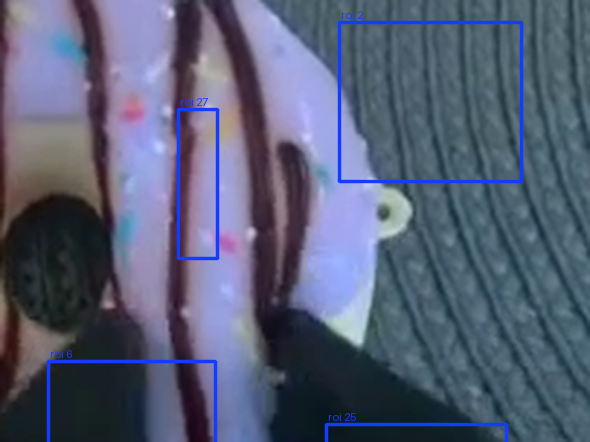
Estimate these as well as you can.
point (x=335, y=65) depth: 5.5 in
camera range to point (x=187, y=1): 5.2 in
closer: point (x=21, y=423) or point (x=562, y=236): point (x=21, y=423)
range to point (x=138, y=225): 4.8 in
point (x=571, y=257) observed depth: 5.3 in
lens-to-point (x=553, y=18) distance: 5.8 in
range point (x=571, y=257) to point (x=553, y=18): 1.4 in
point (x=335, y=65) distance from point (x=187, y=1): 0.9 in
